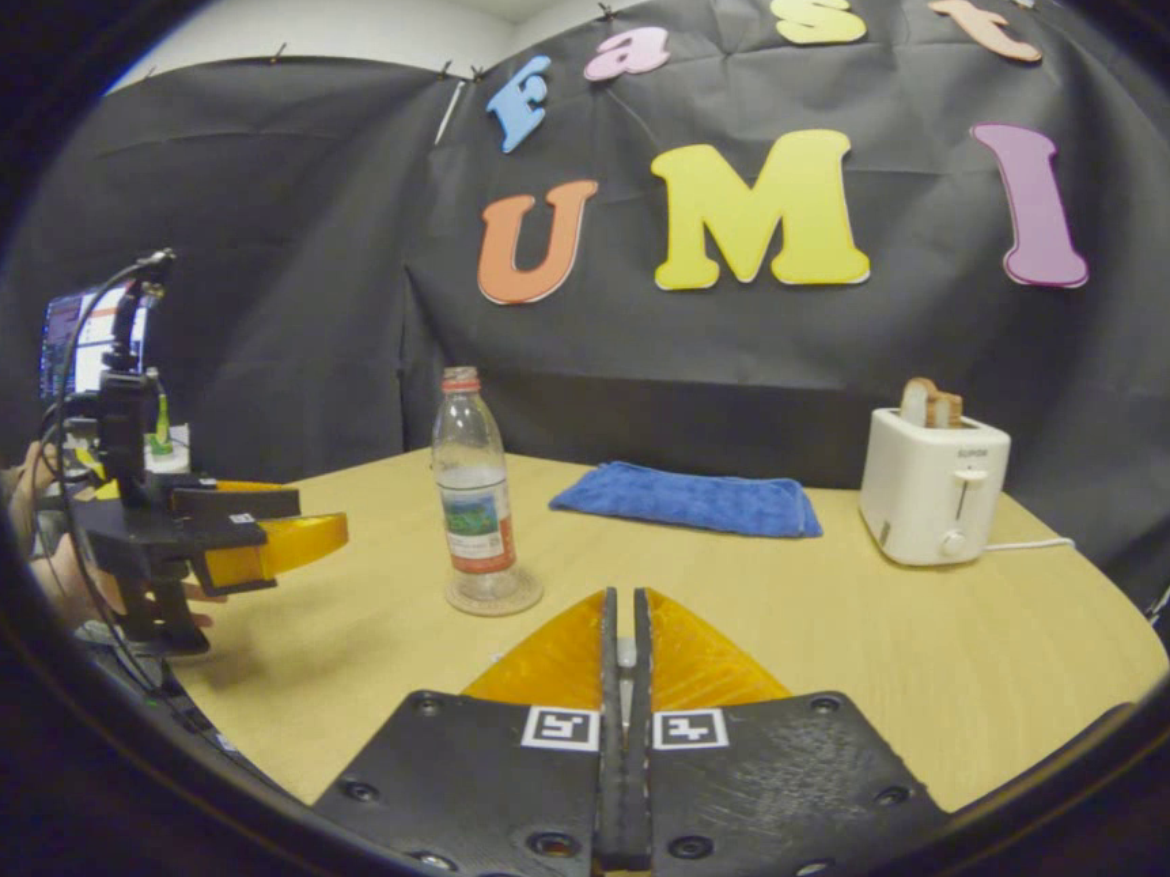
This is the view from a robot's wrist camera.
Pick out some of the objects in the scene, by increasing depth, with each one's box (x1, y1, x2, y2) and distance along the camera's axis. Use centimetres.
1. clear plastic bottle: [431, 367, 542, 615]; 32.9 cm
2. white toaster: [860, 408, 1011, 566]; 35.3 cm
3. yellow letter M: [651, 129, 870, 290]; 58.0 cm
4. blue towel: [549, 462, 822, 537]; 61.4 cm
5. orange letter U: [478, 179, 598, 305]; 90.2 cm

